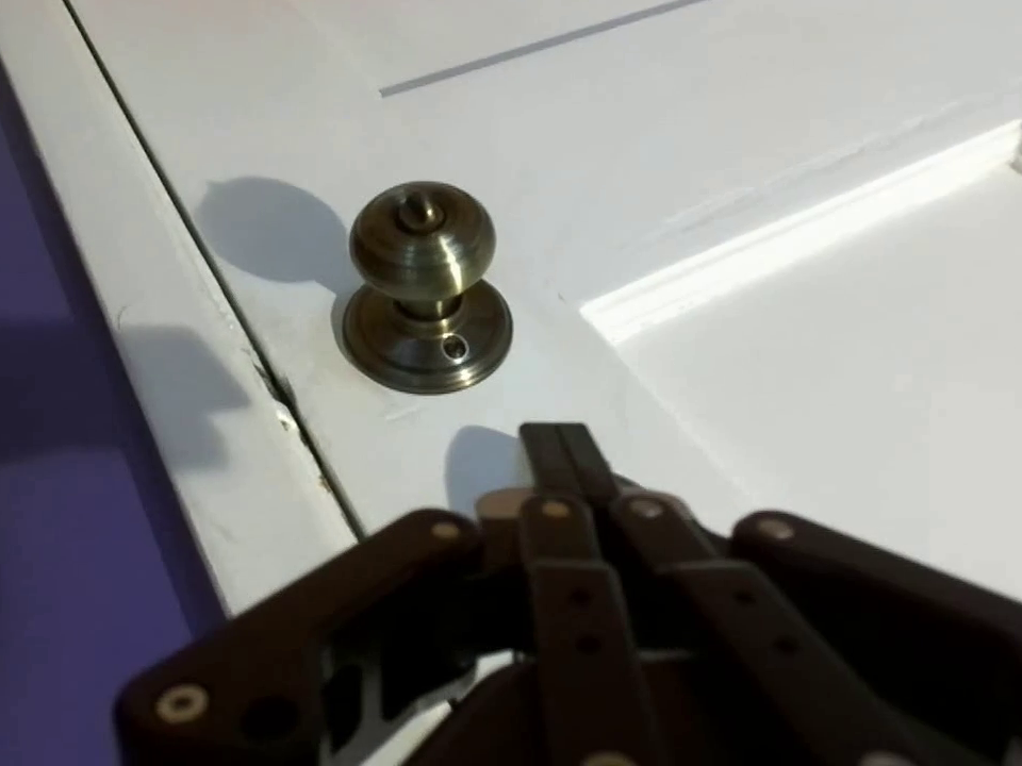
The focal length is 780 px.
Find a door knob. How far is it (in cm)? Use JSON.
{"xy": [427, 315], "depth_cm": 29.9}
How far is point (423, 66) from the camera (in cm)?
45.4
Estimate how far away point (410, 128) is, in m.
0.410
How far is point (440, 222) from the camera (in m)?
0.270
